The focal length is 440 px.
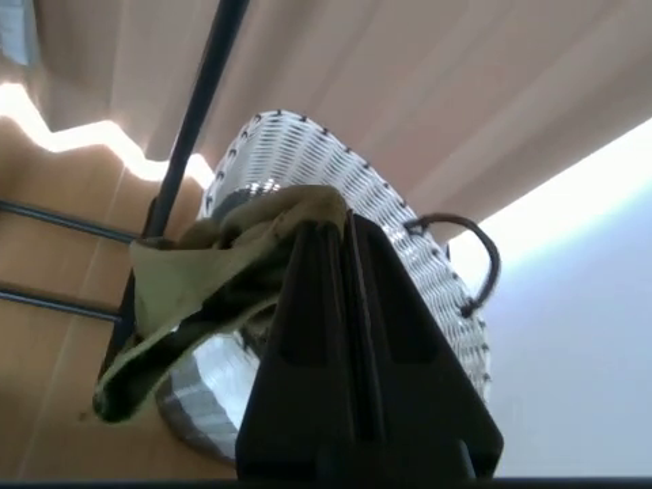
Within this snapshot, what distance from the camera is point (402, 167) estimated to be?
0.931 meters

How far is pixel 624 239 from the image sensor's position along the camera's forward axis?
0.767 metres

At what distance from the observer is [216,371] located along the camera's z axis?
473mm

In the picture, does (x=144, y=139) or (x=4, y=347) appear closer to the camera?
(x=4, y=347)

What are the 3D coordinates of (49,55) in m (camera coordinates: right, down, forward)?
(-0.458, -0.315, 0.707)

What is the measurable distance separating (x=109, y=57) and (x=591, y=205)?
0.897m

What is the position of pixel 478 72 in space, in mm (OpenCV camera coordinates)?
(250, -280, 723)

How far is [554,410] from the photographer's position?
31.03 inches

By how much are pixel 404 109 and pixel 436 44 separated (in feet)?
0.449

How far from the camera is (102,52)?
0.706 meters

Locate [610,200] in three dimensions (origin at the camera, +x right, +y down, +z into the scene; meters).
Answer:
(0.514, -0.079, 0.805)

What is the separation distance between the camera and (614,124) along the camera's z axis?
0.794 m

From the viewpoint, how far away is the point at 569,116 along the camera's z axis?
2.623 feet

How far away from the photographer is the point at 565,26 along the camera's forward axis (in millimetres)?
648

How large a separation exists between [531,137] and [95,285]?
2.788 feet

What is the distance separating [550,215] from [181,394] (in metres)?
0.767

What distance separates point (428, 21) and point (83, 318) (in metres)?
0.729

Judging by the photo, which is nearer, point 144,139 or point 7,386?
point 7,386

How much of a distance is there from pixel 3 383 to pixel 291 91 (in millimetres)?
656

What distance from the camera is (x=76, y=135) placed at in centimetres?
83.7
